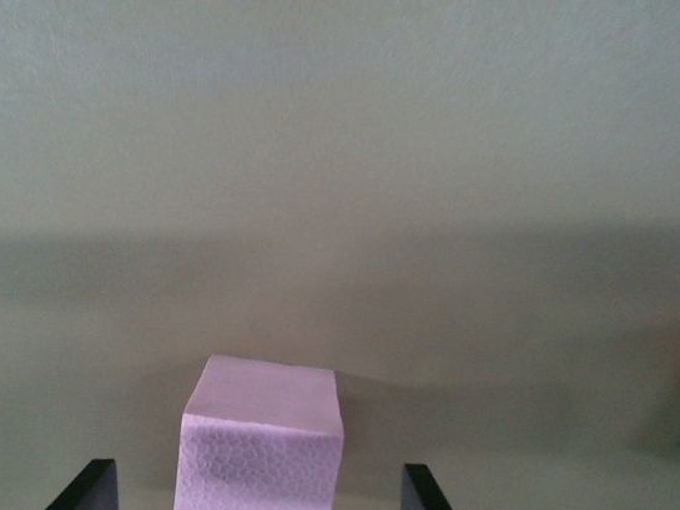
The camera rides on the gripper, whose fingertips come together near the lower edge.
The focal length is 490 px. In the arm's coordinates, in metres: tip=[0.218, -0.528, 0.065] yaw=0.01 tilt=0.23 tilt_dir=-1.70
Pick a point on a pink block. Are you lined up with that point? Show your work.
Pink block: at (261, 463)
Spot straight below the gripper: (261, 482)
Offset right in the image ~ 0.000 m
Offset up in the image ~ 0.007 m
Image right, in the arm's axes = (cos(yaw), sin(yaw)) = (cos(0.01), sin(0.01)) = (1.000, 0.010)
Image up, in the arm's axes = (-sin(yaw), cos(yaw)) = (-0.010, 1.000)
Move = offset right * image right + offset up * image up = 0.000 * (1.000, 0.010) + 0.007 * (-0.010, 1.000) = (0.000, 0.007) m
New position = tip + move = (0.218, -0.528) + (0.000, 0.007) = (0.218, -0.521) m
Distance to move = sqrt(0.000**2 + 0.007**2) = 0.007 m
Lined up (within 0.02 m)? 0.007 < 0.02, so yes
